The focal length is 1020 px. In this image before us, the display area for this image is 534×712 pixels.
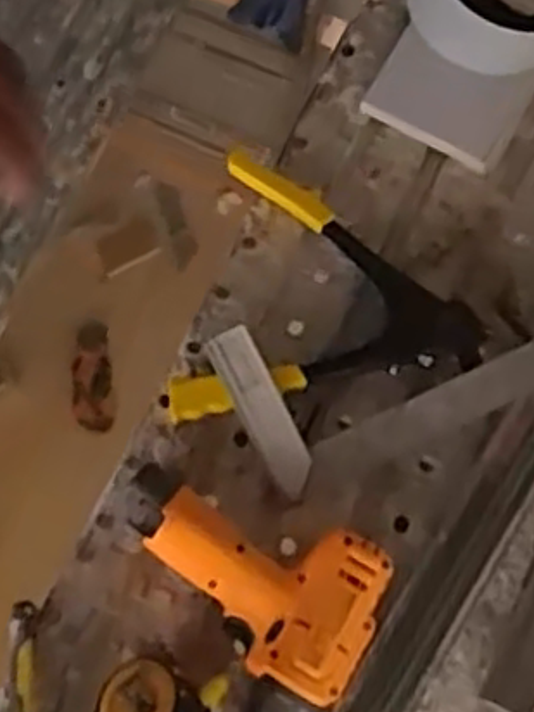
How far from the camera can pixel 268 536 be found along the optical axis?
80.1 cm

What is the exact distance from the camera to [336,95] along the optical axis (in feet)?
2.920

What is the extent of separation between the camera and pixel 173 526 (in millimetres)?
762

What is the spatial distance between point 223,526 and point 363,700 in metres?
0.153

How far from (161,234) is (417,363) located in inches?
75.25

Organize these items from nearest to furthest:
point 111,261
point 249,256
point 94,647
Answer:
point 94,647, point 249,256, point 111,261

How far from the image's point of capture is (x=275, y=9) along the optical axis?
1.669 meters

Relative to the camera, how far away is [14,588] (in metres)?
2.492

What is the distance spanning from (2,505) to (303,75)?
4.313ft

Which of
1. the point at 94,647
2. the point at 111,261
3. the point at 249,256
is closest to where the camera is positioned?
the point at 94,647

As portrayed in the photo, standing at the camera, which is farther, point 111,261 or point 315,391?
point 111,261

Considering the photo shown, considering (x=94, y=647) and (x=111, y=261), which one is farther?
(x=111, y=261)

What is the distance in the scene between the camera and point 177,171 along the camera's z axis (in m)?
2.675

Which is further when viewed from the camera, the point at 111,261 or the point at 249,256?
the point at 111,261

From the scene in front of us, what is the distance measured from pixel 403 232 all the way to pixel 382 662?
0.342m

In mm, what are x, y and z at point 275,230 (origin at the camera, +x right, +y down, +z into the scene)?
(7, -108, 872)

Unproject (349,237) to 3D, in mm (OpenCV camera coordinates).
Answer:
(68, -99, 848)

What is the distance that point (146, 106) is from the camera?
235.1cm

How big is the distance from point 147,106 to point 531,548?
1763 millimetres

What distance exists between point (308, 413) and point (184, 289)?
1833mm

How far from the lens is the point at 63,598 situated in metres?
0.790

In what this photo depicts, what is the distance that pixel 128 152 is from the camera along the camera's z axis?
8.871 feet

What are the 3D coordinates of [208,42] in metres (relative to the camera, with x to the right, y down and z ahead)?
(-0.110, -0.599, 1.889)
